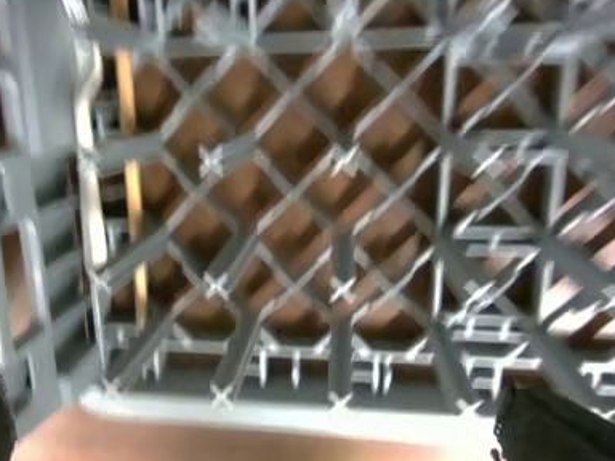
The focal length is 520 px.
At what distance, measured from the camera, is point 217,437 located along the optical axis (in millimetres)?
352

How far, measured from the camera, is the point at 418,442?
0.341 m

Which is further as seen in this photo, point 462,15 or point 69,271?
point 69,271

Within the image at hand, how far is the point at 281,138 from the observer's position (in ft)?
0.968

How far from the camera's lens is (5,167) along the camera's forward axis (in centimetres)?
22.8

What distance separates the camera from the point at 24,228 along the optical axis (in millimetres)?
253

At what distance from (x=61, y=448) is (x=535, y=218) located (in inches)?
13.82

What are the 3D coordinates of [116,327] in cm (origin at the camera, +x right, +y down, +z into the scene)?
(-12.1, 6.1, 31.9)

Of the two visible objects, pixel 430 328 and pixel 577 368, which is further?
pixel 430 328

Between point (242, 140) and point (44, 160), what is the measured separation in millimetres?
109

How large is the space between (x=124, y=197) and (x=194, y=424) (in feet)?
0.538

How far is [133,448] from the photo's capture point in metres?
0.360

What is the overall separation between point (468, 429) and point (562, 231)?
0.395 feet

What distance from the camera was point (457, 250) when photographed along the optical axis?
0.283m

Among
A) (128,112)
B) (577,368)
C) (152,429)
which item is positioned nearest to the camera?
(577,368)

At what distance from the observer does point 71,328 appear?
29.8 cm

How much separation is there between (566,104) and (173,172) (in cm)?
20.6

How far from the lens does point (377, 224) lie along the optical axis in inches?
11.97

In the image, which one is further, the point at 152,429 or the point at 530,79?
the point at 152,429

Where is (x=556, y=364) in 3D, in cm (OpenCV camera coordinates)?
(11.8, 6.4, 26.2)

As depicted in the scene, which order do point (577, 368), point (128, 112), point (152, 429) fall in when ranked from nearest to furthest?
point (577, 368), point (128, 112), point (152, 429)

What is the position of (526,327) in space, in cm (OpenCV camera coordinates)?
(11.7, 5.2, 29.5)

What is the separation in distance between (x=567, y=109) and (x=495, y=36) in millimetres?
52
